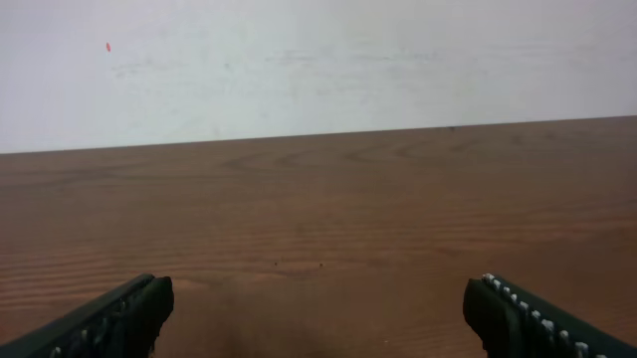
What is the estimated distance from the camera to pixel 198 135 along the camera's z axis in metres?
0.583

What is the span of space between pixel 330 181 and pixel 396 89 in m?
0.250

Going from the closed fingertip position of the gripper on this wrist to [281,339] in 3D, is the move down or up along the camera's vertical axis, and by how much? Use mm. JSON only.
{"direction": "down", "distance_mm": 97}

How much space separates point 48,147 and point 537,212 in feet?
2.520

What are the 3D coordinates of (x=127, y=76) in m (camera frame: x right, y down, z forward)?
(-0.311, -0.167, 0.517)

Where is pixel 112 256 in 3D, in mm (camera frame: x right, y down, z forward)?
(-221, 81, 341)

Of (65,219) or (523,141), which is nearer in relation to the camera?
(65,219)

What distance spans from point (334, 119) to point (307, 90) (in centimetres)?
7.7

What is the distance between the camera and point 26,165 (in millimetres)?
508

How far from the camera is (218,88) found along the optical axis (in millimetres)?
550

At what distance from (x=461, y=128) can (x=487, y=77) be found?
108 mm

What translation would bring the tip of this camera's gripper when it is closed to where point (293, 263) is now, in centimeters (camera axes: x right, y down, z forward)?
(-2.8, 5.3, 24.1)

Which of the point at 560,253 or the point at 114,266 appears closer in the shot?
the point at 114,266

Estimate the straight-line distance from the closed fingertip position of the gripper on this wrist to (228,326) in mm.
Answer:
213

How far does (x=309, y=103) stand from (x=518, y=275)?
0.419m

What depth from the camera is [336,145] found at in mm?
584

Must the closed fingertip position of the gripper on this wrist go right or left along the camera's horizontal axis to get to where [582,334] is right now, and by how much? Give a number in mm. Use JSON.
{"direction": "right", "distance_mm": 51}

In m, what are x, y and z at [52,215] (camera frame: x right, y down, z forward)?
(-0.335, 0.044, 0.398)

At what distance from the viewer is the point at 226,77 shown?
54.3 cm

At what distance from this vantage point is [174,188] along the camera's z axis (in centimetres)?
45.6

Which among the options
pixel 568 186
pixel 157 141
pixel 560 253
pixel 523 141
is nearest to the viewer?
pixel 560 253

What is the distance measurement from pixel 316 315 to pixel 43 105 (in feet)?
1.823

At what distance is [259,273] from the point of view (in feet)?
1.061

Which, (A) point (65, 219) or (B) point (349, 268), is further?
(A) point (65, 219)

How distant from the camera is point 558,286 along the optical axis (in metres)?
0.313

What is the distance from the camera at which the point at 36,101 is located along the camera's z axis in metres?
0.512

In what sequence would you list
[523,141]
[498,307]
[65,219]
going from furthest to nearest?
[523,141]
[65,219]
[498,307]
